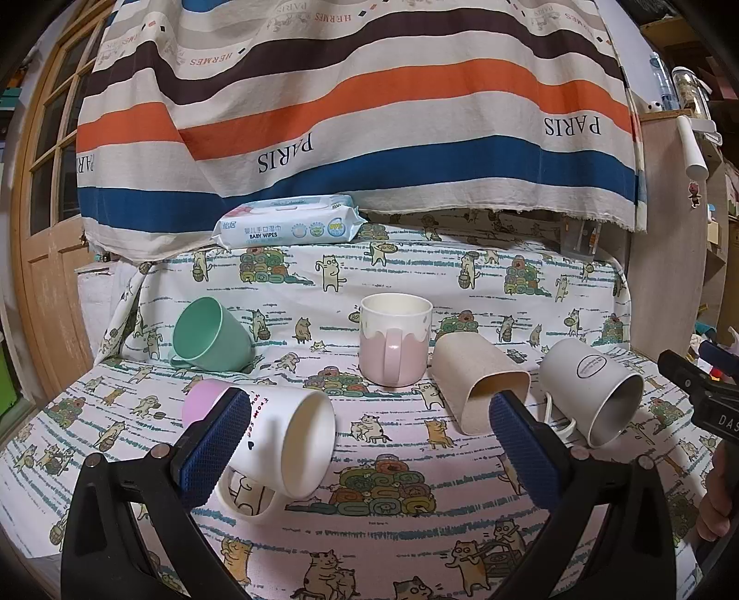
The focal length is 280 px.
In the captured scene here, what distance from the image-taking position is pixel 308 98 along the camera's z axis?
14.85 inches

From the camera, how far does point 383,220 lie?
0.51 m

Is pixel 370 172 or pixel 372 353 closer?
pixel 372 353

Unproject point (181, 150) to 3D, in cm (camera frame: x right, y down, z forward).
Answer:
(-28.0, -23.7, 30.9)

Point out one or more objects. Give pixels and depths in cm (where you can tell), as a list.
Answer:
- white mug [287, 443]
- pink-and-cream mug [395, 346]: 29.3 cm
- cat-print cloth [370, 545]: 13.4 cm
- striped cloth [360, 102]: 35.8 cm
- mint green cup [210, 342]
- beige cup [481, 388]

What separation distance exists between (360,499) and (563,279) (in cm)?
46.3

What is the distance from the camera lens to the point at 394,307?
0.34 metres

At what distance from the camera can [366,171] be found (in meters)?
0.41

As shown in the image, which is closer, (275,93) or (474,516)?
(474,516)

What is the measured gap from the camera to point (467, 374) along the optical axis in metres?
0.23

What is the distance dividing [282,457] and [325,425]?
0.07 m

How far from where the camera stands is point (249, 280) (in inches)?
15.01

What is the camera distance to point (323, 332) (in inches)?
16.03

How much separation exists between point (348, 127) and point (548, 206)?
14.36 inches

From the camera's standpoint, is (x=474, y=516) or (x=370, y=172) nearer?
(x=474, y=516)

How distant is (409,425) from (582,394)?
0.17 metres

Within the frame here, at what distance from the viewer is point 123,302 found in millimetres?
317

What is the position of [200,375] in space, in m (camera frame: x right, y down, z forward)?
(-0.218, 0.087, 0.317)
